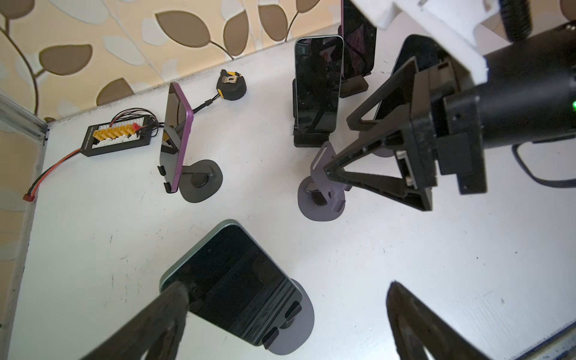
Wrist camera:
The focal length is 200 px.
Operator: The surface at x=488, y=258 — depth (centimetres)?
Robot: 29.7 cm
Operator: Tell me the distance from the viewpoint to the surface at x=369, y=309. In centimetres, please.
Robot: 28.1 cm
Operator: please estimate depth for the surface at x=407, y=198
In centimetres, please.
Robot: 14.1 cm
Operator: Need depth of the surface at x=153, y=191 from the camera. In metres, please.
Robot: 0.386 m
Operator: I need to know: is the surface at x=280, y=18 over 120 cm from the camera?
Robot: No
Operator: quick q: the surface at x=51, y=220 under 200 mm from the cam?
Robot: No
